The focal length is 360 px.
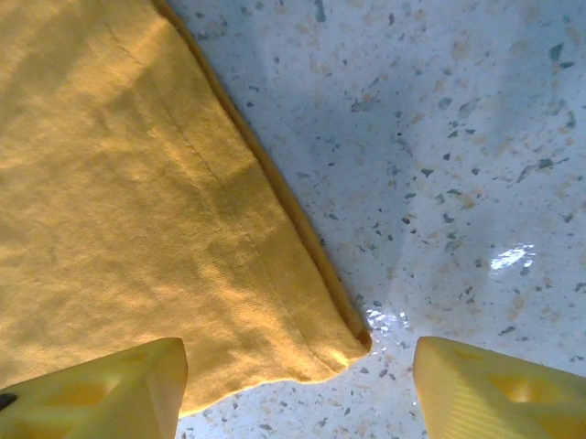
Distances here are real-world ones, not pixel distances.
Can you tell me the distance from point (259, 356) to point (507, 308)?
7.5 centimetres

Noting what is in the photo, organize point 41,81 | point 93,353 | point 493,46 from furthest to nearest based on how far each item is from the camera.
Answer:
point 93,353, point 41,81, point 493,46

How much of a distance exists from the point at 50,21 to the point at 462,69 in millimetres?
108

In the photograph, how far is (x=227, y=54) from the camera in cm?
9.1

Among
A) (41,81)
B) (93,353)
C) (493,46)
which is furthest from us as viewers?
(93,353)

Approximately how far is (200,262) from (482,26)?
0.311 ft

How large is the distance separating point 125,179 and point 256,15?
5.9 cm

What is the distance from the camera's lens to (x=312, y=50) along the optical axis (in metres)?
0.087

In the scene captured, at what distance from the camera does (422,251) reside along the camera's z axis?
96 mm

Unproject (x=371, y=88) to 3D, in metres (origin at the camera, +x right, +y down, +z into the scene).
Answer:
(0.019, -0.033, 0.087)

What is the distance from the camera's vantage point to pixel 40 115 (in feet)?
0.347

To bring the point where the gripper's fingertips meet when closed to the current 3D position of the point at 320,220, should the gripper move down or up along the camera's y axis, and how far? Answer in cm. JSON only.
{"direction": "up", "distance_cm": 3.5}

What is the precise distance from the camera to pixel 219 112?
0.306 feet

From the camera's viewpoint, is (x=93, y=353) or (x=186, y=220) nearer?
(x=186, y=220)

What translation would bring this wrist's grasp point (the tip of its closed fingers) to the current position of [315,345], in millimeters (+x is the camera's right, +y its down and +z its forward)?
(5, 3, 17)

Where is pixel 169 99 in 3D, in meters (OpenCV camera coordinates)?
(-0.033, -0.033, 0.096)

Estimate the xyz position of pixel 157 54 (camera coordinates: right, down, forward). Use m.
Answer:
(-0.036, -0.044, 0.092)

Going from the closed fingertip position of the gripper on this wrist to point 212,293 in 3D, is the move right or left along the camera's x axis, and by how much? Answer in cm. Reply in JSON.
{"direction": "left", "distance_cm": 2.7}

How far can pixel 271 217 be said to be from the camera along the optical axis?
0.100 metres

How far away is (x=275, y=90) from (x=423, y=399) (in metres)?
0.086

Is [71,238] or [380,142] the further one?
[71,238]

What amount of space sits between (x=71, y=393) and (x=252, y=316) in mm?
52

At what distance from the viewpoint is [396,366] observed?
108mm

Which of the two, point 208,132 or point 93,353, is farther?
point 93,353

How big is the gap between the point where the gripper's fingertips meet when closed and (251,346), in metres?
0.028

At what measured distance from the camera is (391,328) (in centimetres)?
10.5

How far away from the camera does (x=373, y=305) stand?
0.340 ft
